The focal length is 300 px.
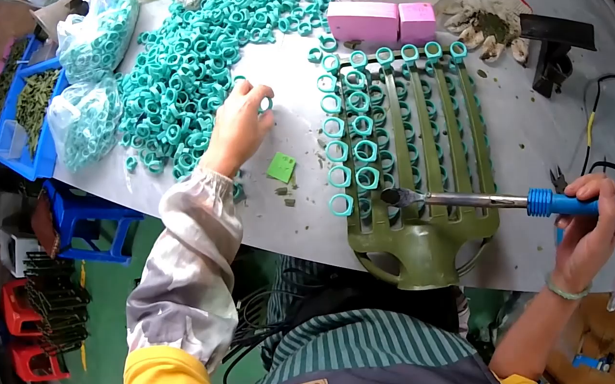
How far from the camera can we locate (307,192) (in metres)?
0.441

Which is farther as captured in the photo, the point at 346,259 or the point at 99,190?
the point at 99,190

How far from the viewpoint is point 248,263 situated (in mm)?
1169

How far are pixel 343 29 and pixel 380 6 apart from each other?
7.5 cm

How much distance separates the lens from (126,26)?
51.2cm

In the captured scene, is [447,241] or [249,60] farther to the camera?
[249,60]

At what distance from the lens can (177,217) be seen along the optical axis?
32.4cm

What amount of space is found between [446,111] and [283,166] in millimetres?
254

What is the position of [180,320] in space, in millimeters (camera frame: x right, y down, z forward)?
(-135, 141, 281)

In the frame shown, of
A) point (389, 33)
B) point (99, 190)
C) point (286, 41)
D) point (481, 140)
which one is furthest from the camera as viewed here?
point (99, 190)

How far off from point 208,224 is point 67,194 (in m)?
1.123

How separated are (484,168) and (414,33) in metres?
0.230

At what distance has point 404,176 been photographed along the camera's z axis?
363mm

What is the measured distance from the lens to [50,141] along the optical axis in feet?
1.975

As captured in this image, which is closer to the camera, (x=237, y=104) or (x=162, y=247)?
(x=162, y=247)

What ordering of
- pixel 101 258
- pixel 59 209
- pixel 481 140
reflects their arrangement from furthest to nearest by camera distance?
1. pixel 101 258
2. pixel 59 209
3. pixel 481 140

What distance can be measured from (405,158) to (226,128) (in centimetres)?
23.2

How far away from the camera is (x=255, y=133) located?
1.255 feet

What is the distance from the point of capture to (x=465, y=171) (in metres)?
0.349

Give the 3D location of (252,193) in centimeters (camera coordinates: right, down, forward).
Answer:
(-8.6, 0.3, 46.1)

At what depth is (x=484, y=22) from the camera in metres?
0.390

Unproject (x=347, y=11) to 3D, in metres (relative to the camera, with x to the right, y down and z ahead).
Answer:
(0.063, -0.271, 0.387)

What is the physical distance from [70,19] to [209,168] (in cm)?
56.1
